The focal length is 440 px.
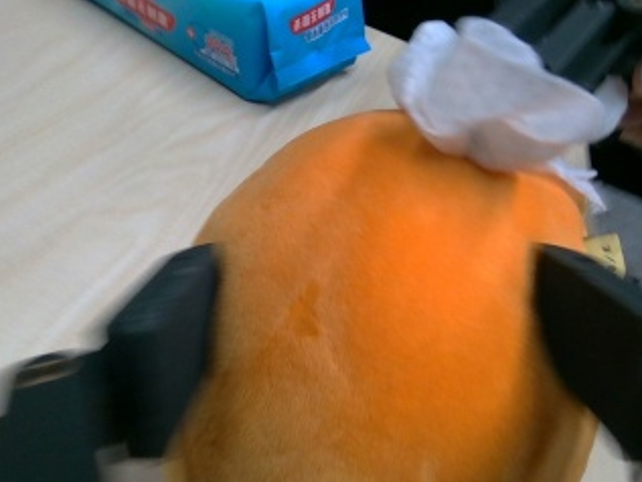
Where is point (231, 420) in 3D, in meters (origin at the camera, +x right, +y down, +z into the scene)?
(-0.015, 0.030, 0.075)

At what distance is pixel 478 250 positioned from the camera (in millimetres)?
83

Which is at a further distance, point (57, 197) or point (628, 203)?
point (628, 203)

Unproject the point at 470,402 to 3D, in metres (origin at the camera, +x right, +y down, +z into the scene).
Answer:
(0.025, 0.027, 0.072)

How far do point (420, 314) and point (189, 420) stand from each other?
45 millimetres

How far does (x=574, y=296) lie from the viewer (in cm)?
7.5

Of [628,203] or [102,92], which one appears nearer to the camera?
[102,92]

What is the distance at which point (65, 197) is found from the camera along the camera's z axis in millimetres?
205

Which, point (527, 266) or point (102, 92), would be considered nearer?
point (527, 266)

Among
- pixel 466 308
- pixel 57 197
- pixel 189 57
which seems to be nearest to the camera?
pixel 466 308

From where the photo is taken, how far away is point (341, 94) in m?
0.323

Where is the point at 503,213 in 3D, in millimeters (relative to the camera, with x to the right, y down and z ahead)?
(37, -6, 87)

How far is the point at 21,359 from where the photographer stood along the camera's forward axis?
155mm

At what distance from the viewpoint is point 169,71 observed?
292mm

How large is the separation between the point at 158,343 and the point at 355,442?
0.034 meters

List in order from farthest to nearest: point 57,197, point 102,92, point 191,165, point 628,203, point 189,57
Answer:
point 628,203 > point 189,57 > point 102,92 > point 191,165 > point 57,197

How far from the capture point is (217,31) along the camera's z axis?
10.54 inches

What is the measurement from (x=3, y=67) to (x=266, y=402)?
11.06 inches

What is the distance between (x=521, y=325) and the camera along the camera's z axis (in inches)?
3.16

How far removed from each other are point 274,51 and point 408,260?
21.5cm

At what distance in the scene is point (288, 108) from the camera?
295mm

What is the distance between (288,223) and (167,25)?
0.859 ft
